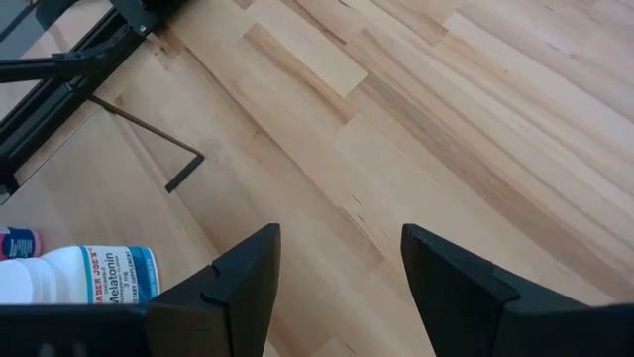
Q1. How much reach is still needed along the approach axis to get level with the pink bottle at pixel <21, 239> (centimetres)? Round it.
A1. around 12 cm

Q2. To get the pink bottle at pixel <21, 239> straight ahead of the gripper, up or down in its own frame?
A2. down

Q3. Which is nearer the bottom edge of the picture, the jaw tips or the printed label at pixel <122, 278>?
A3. the printed label at pixel <122, 278>

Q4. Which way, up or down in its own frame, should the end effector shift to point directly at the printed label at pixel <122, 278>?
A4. down

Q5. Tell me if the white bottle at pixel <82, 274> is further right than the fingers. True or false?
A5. false

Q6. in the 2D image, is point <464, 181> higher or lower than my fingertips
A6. higher

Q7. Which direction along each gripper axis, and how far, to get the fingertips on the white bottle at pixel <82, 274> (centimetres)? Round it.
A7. 14 cm to the left; 5 cm down; 5 cm forward

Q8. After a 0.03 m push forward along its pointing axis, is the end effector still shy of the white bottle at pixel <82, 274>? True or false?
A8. true

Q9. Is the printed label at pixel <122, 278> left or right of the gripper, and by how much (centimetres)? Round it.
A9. 13 cm to the left

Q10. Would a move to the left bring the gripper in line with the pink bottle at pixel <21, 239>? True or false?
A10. true

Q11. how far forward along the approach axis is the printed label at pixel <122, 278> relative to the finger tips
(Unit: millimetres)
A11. around 65 mm

